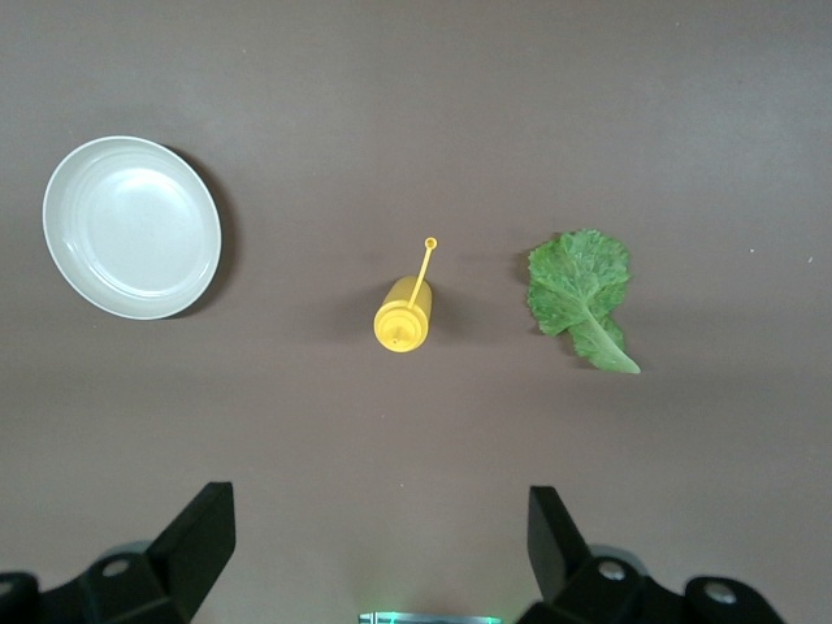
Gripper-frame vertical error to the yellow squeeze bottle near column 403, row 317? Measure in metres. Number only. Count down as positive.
-0.026
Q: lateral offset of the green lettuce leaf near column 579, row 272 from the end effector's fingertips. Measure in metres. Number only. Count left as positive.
-0.186
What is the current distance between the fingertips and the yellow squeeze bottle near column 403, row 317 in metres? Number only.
0.268
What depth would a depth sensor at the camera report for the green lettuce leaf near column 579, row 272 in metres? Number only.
0.541
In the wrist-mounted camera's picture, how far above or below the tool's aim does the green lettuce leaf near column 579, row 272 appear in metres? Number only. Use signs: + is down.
-0.061
